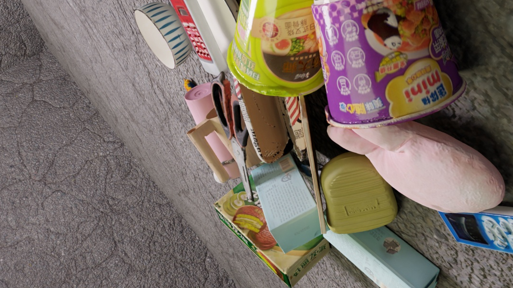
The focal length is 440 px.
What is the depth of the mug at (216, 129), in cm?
72.1
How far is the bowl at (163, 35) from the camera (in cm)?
75.2
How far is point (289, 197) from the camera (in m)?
0.647
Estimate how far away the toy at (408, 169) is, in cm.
40.8
